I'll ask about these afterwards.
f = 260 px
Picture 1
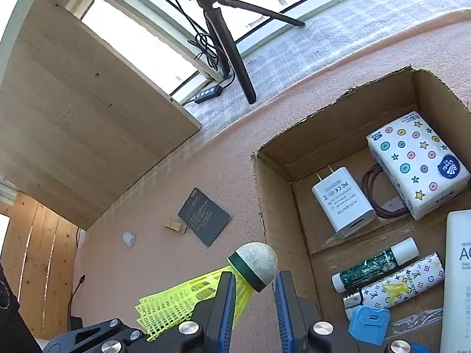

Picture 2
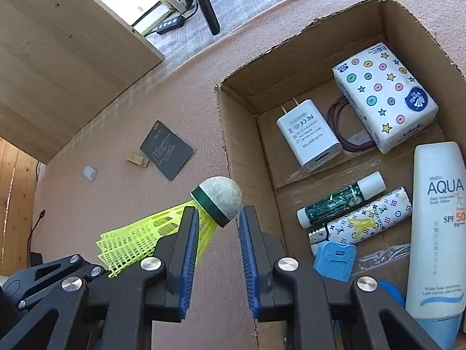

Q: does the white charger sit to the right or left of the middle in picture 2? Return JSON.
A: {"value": "right"}
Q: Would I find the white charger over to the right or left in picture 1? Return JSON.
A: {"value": "right"}
